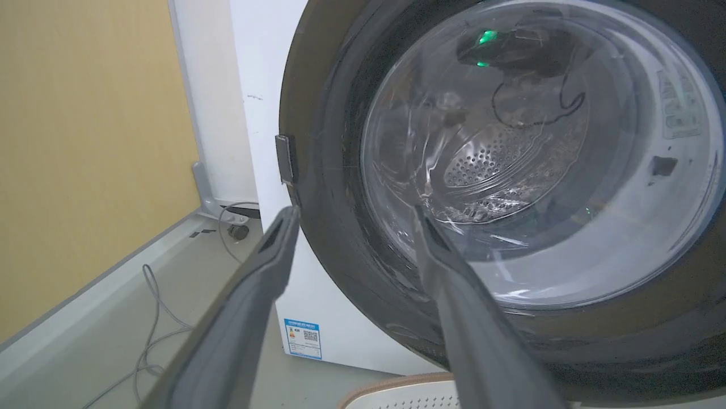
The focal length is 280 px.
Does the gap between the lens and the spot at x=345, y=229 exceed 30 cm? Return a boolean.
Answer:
True
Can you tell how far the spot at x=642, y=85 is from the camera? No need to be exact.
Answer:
27 cm or so.
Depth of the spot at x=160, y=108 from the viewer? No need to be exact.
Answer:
About 82 cm from the camera.
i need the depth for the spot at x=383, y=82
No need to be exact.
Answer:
32 cm, roughly.
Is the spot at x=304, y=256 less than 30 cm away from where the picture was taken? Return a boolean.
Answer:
False
